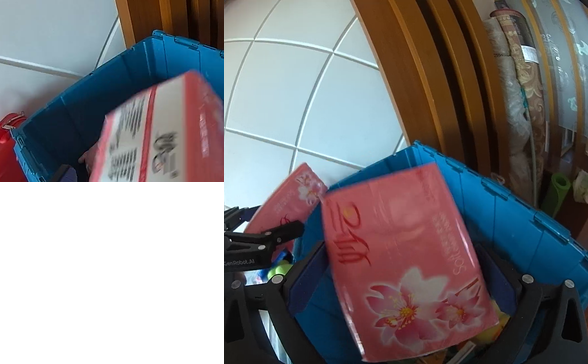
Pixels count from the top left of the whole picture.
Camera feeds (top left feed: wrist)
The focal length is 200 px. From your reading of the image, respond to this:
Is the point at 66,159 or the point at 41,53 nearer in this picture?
the point at 66,159

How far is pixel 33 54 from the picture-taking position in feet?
1.802

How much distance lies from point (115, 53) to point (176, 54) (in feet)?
0.982

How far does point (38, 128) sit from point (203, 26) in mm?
652

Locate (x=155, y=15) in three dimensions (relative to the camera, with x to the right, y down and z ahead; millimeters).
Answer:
(125, -239, 591)

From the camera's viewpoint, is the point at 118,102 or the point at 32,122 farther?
the point at 118,102

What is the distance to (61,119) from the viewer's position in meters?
0.406

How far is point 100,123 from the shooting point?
468mm

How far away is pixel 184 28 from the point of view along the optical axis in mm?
630

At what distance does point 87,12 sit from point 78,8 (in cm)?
3.5

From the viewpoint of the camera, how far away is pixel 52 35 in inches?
22.11

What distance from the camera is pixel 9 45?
49.6 centimetres

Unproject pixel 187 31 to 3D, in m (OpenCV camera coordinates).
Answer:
(0.252, -0.212, 0.645)

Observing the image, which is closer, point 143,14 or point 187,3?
point 143,14

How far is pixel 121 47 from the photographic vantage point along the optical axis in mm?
713

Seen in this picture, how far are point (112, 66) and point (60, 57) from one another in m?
0.232

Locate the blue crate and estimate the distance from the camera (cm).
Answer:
[185, 59], 43.5 cm

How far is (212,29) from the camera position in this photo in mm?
760
